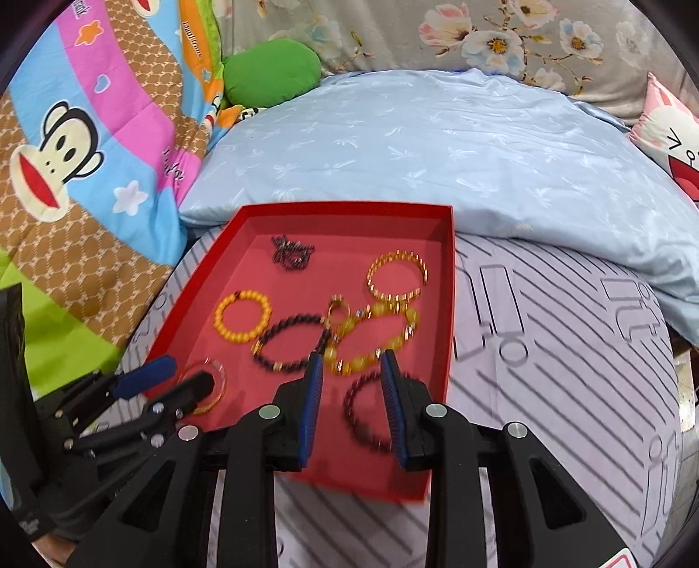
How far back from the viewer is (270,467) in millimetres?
60

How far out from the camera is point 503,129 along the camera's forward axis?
370 mm

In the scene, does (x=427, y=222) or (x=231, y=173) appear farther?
(x=231, y=173)

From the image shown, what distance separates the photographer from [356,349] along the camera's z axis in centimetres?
21.8

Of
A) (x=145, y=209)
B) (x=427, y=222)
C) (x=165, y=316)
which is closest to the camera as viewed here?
(x=427, y=222)

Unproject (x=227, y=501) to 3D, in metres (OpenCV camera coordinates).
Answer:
(-0.027, 0.046, 0.042)

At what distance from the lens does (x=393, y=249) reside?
276mm

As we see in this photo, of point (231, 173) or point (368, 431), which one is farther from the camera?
point (231, 173)

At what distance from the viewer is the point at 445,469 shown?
53 mm

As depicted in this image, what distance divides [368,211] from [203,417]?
0.26m

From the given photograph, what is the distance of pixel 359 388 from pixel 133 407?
25.5 cm

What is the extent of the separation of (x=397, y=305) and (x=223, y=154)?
1.567 ft

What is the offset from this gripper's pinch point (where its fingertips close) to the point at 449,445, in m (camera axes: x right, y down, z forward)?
(0.025, 0.004, -0.068)

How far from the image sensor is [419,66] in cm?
66.7

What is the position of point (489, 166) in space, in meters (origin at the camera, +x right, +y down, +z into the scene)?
(0.184, -0.169, 0.296)

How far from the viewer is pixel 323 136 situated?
417 millimetres

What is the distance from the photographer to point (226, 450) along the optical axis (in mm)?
64

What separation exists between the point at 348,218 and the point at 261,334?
148 millimetres

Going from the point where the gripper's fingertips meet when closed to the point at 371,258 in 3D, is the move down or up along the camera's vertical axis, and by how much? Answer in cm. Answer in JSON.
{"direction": "up", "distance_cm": 7.2}

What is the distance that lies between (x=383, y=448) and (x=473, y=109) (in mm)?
639

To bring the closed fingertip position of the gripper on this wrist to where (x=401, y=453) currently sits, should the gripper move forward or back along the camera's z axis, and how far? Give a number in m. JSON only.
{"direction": "back", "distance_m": 0.062}

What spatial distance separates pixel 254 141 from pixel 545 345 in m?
0.58

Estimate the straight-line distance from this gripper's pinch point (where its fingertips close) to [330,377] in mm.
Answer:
85

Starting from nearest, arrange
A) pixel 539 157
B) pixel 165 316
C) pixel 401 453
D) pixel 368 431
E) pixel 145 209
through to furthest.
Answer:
pixel 401 453, pixel 368 431, pixel 165 316, pixel 539 157, pixel 145 209

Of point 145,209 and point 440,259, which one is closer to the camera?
point 440,259

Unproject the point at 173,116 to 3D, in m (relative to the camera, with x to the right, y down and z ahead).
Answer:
(-0.364, -0.363, 0.374)

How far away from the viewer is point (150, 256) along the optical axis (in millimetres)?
330
